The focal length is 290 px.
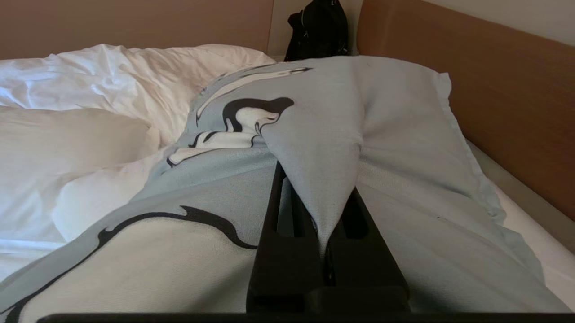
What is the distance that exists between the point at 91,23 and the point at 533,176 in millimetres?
2275

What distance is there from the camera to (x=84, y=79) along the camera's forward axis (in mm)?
1082

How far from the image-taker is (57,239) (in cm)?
65.4

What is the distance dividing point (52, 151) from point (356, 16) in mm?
1490

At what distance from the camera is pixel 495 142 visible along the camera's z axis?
80.2cm

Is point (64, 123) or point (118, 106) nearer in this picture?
point (64, 123)

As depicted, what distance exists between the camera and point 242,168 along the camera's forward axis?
135 mm

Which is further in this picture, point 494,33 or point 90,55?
point 90,55

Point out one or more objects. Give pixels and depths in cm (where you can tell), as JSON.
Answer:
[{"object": "black bag", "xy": [319, 28], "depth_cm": 155.7}, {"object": "crumpled duvet", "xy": [134, 72], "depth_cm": 102.2}, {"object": "brown headboard", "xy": [485, 103], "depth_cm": 82.3}, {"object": "penguin pillow", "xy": [382, 134]}]

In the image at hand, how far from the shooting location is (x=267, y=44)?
212.1 cm

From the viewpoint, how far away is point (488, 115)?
0.813 meters

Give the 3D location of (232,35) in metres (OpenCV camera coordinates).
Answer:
(-0.392, -0.888, 2.016)

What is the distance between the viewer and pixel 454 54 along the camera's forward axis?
36.12 inches

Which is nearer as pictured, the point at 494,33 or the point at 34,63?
the point at 494,33

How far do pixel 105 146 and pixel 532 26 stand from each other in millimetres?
1142

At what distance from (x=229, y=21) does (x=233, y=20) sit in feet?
0.100

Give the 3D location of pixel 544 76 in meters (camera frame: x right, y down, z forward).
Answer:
(0.600, -0.202, 0.672)

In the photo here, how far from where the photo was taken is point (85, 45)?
181.1 cm
